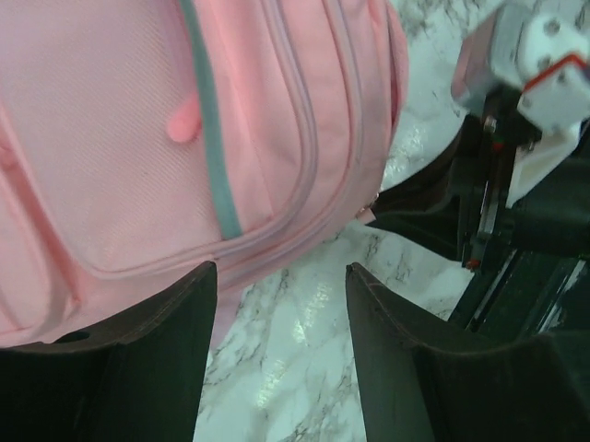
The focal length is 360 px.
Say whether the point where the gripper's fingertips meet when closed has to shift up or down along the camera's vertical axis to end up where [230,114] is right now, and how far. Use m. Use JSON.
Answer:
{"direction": "up", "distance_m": 0.076}

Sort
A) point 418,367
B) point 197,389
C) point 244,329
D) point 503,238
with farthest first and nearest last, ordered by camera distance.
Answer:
point 244,329
point 503,238
point 197,389
point 418,367

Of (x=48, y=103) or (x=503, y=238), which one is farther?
(x=48, y=103)

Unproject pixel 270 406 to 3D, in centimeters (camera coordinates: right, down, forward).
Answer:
(-2.6, 17.6, 34.9)

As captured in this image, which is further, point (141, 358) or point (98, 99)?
point (98, 99)

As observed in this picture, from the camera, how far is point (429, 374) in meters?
0.056

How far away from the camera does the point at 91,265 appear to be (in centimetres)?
21.5

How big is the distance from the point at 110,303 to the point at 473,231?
226 mm

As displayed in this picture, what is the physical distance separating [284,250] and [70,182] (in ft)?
0.436

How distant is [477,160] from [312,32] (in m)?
0.110

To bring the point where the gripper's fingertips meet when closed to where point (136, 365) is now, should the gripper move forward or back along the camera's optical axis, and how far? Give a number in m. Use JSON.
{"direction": "back", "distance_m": 0.075}

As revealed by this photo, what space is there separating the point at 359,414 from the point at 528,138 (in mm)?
311

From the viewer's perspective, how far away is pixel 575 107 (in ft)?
0.443

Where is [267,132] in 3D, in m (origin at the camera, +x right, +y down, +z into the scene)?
(-0.016, -0.049, 0.189)

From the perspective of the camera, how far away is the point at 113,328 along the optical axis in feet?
0.268

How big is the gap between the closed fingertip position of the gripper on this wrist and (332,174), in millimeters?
80

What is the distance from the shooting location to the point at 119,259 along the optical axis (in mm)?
217

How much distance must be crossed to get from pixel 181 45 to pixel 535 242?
22.5 centimetres

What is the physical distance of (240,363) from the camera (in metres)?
0.344

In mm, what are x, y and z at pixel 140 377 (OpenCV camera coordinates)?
(-33, 32, 76)

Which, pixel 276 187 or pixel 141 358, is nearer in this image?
pixel 141 358

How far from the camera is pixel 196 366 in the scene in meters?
0.116

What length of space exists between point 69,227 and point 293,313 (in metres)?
0.209

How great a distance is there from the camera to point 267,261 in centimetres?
23.7

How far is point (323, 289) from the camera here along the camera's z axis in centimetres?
35.5

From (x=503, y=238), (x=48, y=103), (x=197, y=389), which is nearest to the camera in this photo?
(x=197, y=389)

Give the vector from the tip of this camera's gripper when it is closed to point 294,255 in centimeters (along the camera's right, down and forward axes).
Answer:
(0.4, 0.1, 9.3)
